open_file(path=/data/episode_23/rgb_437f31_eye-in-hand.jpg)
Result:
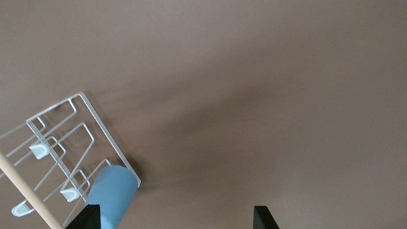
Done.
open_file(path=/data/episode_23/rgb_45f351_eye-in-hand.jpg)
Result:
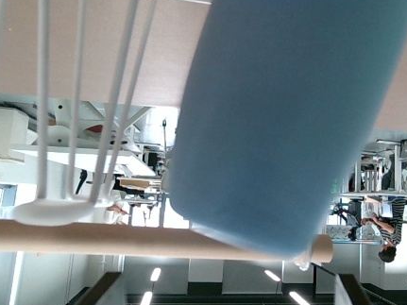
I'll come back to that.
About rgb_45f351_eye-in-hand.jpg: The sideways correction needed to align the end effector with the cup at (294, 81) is 2.4cm right.
